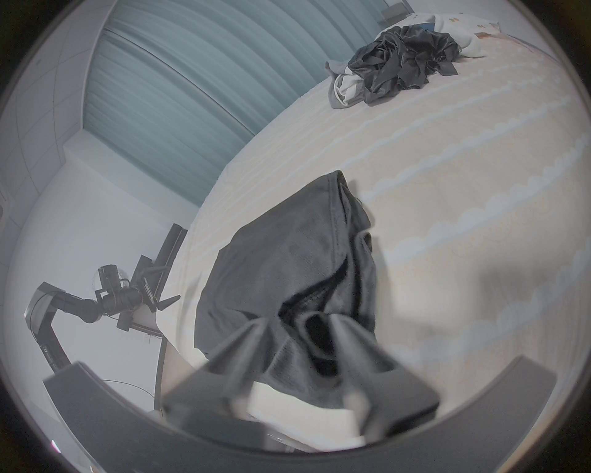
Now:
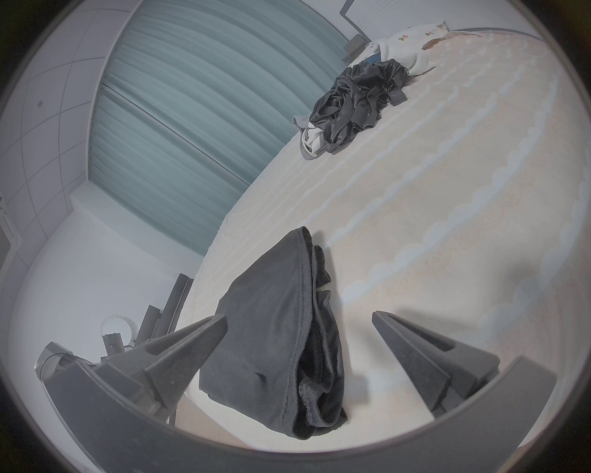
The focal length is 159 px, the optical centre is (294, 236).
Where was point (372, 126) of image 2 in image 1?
[419, 87]
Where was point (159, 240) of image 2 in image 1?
[154, 188]
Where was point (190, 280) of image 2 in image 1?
[184, 230]
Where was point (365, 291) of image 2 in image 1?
[423, 250]
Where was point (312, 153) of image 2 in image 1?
[343, 102]
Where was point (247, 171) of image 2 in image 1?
[255, 122]
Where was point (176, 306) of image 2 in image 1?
[169, 256]
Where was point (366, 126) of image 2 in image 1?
[412, 86]
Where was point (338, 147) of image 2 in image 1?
[377, 100]
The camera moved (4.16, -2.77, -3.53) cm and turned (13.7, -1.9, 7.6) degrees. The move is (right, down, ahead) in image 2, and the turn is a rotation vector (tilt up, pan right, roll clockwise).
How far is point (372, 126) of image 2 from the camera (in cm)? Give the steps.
Match in image 1: (419, 87)
Lens distortion: too large to triangulate
Estimated depth ≈ 26.1 cm
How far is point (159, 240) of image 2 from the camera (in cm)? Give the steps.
Match in image 1: (154, 188)
Lens distortion: too large to triangulate
Estimated depth ≈ 207.1 cm
